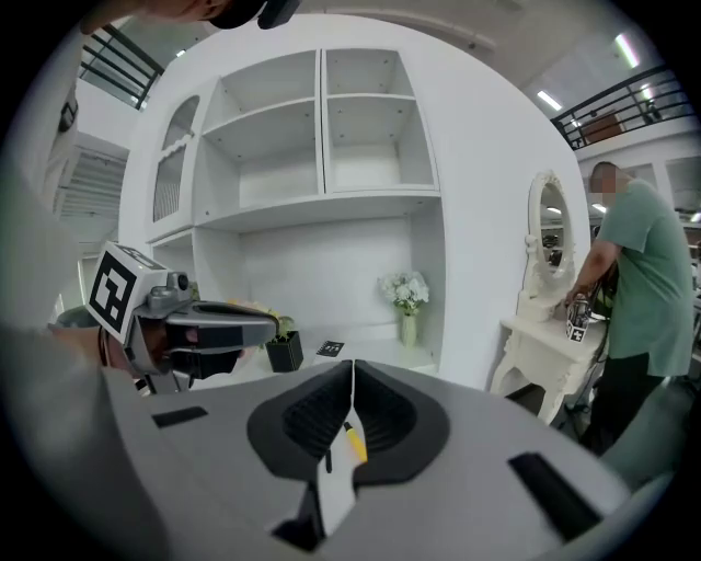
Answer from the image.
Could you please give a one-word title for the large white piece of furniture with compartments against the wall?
Shelves

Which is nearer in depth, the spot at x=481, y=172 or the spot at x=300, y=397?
the spot at x=300, y=397

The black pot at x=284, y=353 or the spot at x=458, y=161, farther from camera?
the spot at x=458, y=161

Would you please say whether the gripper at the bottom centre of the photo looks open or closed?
It looks closed, with the tips together.

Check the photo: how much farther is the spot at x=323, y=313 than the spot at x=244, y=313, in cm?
51.4 cm

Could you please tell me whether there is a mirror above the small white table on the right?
Yes, there is.

